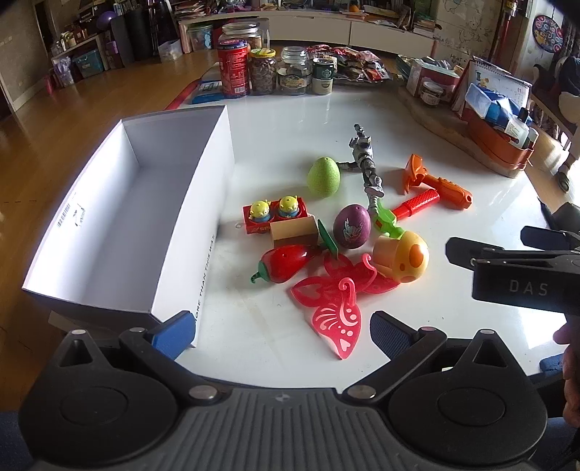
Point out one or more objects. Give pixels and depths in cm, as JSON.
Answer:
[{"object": "empty white box", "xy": [120, 203], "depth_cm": 39.5}]

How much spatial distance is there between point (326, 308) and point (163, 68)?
219.8 cm

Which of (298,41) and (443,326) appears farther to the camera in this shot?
(298,41)

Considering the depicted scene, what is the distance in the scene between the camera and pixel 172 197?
40.3 centimetres

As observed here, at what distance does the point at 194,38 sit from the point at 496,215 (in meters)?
2.450

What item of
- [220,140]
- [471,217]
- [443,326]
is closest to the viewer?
[443,326]

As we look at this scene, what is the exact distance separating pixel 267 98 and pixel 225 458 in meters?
0.698

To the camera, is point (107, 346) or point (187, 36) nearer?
point (107, 346)

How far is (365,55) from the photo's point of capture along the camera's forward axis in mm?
610

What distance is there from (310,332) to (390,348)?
190 millimetres

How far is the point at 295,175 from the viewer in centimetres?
43.2

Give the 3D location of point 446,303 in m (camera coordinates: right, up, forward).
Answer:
(0.214, -0.069, 0.305)

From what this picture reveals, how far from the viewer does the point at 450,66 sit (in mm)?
558

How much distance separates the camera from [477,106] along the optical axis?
0.421 m

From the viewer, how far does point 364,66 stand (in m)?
0.626

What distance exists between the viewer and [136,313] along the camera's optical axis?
18.4 centimetres

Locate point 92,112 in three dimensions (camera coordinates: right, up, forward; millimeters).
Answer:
(-1277, 929, 1287)

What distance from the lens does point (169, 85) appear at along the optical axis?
4.465 feet
